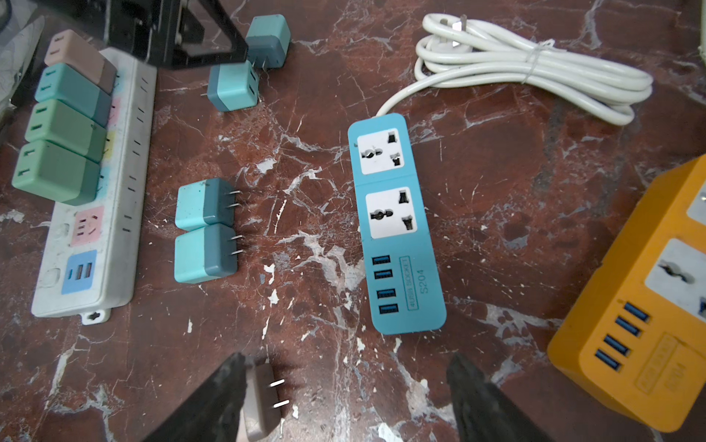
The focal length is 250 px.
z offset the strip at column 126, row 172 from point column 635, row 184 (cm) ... 7.2
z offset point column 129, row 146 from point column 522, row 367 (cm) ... 9.9
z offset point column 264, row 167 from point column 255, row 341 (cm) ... 4.6
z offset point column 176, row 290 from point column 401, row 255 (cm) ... 6.2
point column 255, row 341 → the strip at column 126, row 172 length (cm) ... 21.6
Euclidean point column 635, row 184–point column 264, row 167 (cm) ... 31.3
